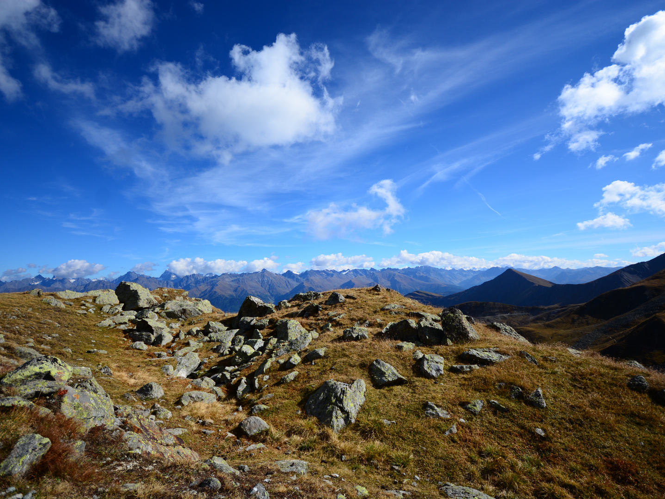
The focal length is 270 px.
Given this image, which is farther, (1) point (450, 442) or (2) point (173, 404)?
(2) point (173, 404)

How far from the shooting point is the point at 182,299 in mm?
54398

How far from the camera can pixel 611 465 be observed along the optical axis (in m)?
12.1

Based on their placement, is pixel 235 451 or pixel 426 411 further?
pixel 426 411

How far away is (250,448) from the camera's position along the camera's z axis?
13419 mm

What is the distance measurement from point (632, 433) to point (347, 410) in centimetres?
1480

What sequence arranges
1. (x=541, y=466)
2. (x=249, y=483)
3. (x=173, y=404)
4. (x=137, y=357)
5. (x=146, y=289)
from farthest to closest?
(x=146, y=289) → (x=137, y=357) → (x=173, y=404) → (x=541, y=466) → (x=249, y=483)

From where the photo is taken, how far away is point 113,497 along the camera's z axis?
7279mm

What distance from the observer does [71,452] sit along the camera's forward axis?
8.54 m

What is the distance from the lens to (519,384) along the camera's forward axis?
682 inches

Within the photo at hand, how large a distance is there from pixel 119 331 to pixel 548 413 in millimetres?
46209

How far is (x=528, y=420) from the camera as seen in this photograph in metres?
14.9

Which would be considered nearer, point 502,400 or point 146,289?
point 502,400

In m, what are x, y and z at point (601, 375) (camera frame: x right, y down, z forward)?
(18.05, 8.59, 17.49)

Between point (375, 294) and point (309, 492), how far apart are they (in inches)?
1514

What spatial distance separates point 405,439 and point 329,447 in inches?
159

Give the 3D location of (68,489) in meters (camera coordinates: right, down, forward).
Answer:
(-7.03, 6.45, 7.25)

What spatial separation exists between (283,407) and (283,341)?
37.6ft

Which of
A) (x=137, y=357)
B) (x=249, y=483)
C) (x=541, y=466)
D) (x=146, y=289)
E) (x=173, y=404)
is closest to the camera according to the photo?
(x=249, y=483)

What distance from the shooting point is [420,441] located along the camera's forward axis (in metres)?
13.8

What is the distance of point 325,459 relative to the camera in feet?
42.2

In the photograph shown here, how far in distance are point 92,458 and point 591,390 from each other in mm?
25420

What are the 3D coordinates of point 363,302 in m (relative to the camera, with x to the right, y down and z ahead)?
(4.96, 8.63, 41.87)
